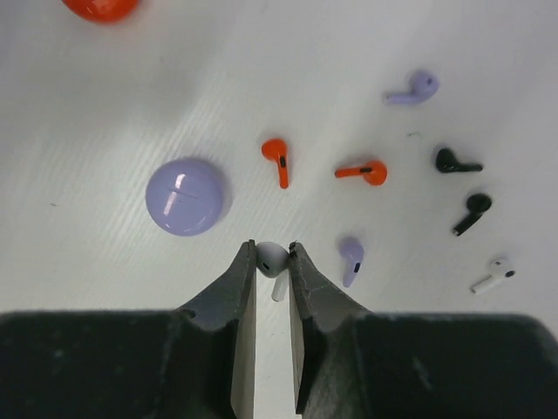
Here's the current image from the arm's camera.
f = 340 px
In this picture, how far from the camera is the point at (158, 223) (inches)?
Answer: 8.3
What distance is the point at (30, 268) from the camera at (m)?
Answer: 0.237
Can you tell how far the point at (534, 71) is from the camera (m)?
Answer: 0.212
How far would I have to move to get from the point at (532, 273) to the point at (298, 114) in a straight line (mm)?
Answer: 201
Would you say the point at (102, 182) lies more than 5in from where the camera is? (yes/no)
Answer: Yes.
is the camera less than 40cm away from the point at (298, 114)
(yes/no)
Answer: Yes.
